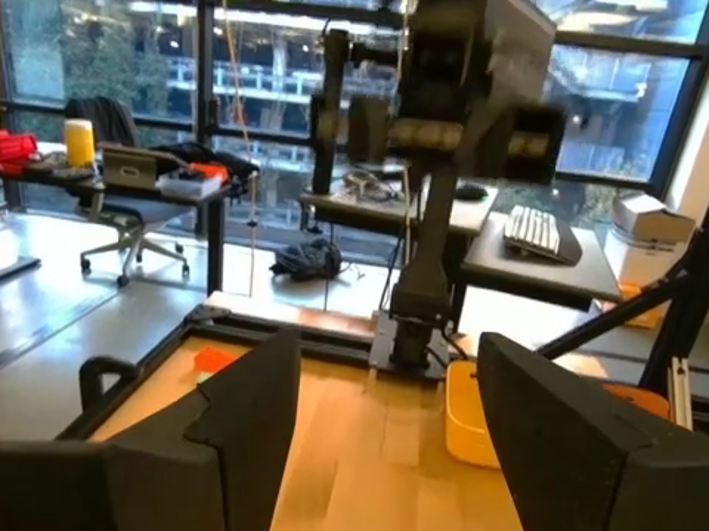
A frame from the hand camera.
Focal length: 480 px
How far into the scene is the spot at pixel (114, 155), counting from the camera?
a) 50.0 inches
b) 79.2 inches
b)
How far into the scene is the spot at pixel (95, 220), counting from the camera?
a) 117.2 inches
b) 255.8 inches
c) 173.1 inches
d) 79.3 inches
a)
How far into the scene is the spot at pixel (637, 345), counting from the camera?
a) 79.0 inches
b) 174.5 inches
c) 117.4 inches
c)
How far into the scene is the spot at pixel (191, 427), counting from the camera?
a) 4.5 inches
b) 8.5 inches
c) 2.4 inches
c)
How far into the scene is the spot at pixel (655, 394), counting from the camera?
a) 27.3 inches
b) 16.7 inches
a)
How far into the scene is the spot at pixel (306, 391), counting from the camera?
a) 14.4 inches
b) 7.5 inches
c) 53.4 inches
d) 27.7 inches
d)
